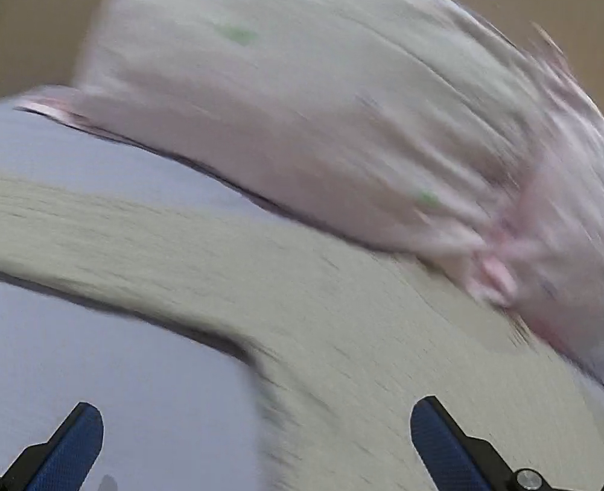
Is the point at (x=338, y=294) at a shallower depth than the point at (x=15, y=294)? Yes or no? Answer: No.
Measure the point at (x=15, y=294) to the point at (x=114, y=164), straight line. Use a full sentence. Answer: The distance separating the point at (x=15, y=294) and the point at (x=114, y=164) is roughly 15.7 cm.
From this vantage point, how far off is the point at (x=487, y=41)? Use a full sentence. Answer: In camera coordinates, the point at (x=487, y=41) has a depth of 32.3 cm.
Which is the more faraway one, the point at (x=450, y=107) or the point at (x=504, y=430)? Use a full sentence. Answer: Between the point at (x=450, y=107) and the point at (x=504, y=430), the object deeper in the scene is the point at (x=450, y=107).
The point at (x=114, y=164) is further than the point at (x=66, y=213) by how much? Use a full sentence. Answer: The front-to-back separation from the point at (x=66, y=213) back to the point at (x=114, y=164) is 7.1 cm.
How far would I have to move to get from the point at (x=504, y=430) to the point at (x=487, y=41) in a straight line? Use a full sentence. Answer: Going straight from the point at (x=504, y=430) to the point at (x=487, y=41) covers 37.1 cm.
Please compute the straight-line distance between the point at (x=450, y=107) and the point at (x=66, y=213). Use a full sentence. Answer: The actual distance between the point at (x=450, y=107) and the point at (x=66, y=213) is close to 33.5 cm.
